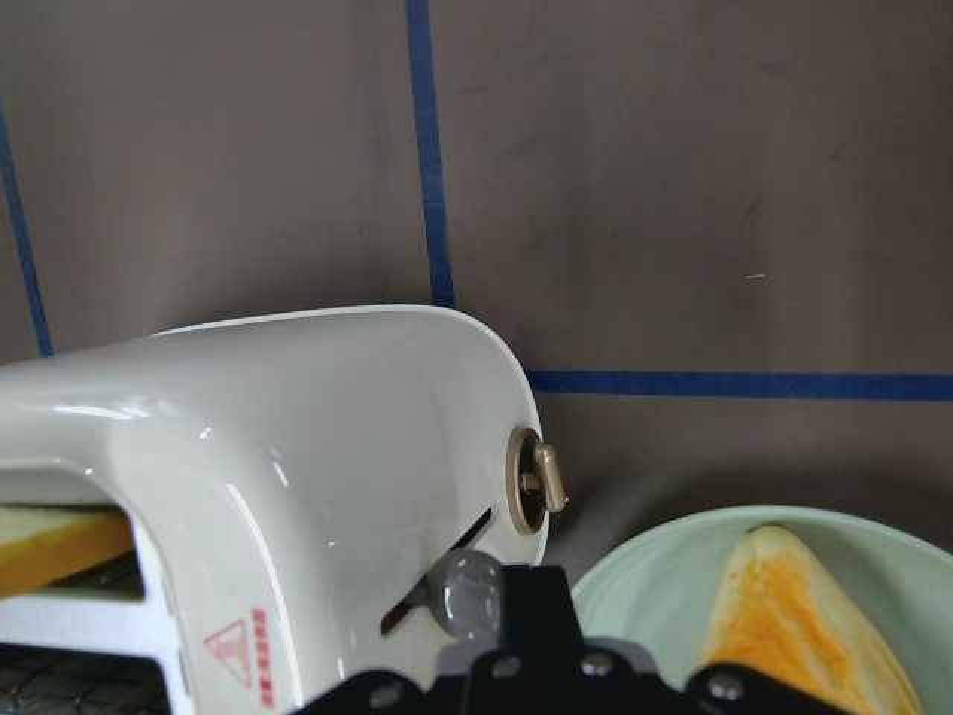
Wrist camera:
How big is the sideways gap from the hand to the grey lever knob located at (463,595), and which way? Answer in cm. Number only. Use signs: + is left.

+1.6

